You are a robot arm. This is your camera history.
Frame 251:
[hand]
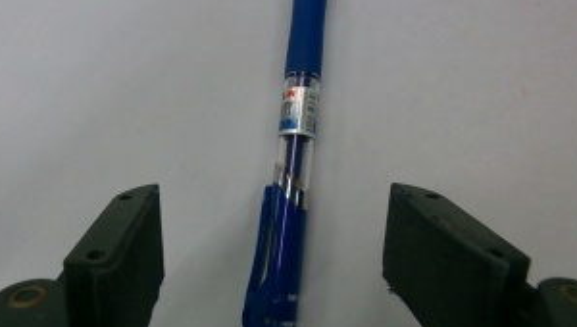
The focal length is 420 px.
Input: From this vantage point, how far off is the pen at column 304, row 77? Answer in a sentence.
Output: That's 5.4 inches.
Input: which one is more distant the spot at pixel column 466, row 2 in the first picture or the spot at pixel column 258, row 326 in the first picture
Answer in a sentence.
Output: My answer is the spot at pixel column 466, row 2 in the first picture.
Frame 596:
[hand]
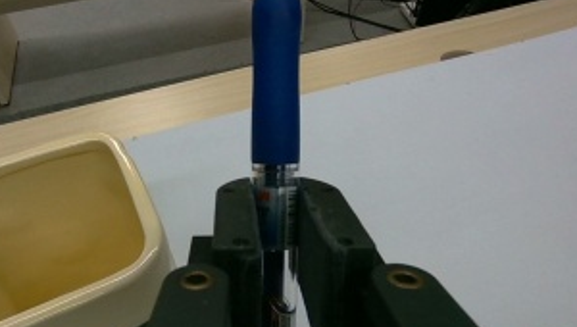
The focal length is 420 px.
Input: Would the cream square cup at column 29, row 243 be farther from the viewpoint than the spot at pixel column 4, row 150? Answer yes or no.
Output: No
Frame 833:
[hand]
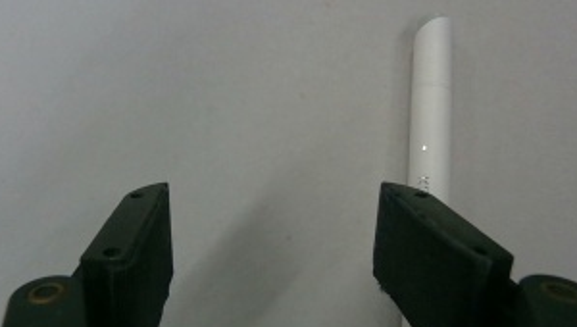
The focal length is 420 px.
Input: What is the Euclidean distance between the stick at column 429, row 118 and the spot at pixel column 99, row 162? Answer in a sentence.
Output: It's about 4.7 inches.
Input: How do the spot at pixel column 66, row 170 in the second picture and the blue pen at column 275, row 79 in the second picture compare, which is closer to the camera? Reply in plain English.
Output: The blue pen at column 275, row 79 in the second picture.
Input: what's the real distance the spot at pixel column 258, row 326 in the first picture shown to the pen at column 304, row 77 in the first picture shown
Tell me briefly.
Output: Looks like 3.1 inches.
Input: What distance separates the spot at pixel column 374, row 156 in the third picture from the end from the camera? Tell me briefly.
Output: 5.6 inches.
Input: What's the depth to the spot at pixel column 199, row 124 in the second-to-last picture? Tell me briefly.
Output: Close to 14.1 inches.
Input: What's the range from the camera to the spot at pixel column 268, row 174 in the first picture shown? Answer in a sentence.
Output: Its depth is about 5.6 inches.
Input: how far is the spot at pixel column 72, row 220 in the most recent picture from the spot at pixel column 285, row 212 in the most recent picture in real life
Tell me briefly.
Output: 2.9 inches
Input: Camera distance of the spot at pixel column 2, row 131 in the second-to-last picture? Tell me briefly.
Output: Somewhere near 14.8 inches.
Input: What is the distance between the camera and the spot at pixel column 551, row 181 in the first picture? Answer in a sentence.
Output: The camera is 5.5 inches from the spot at pixel column 551, row 181 in the first picture.
